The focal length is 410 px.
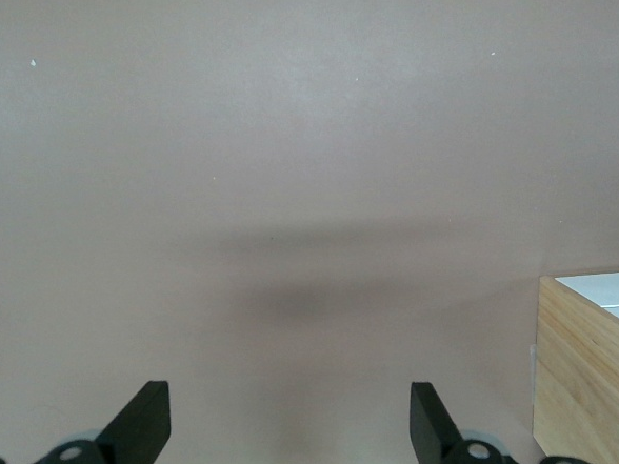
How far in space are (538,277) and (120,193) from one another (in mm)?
574

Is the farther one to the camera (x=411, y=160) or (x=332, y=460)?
(x=332, y=460)

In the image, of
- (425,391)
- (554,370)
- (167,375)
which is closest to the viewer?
(425,391)

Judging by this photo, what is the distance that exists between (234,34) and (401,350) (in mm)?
472

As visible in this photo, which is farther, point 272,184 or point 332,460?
point 332,460

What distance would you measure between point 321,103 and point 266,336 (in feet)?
1.07

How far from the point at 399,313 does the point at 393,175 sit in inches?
7.56

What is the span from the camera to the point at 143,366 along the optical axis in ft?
1.97

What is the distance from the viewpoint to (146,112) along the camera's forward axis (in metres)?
0.52

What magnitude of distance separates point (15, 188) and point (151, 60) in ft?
0.83

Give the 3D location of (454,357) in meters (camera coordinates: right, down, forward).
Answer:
(0.208, 0.180, 0.578)

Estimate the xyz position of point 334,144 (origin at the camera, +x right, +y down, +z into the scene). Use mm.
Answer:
(31, -110, 517)

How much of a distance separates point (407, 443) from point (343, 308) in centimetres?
24.1

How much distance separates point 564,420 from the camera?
0.51 metres

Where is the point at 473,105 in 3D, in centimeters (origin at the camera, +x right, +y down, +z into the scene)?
(20.2, -15.6, 49.9)

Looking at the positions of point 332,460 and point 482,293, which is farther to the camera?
point 332,460

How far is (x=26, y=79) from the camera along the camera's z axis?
20.14 inches

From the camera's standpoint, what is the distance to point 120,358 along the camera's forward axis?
59.8cm

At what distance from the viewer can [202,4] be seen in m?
0.48

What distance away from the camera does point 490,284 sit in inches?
21.75

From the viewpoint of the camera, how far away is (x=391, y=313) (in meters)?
0.57

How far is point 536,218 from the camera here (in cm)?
52.9

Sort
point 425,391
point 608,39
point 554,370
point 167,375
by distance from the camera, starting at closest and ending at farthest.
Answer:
point 425,391 → point 608,39 → point 554,370 → point 167,375
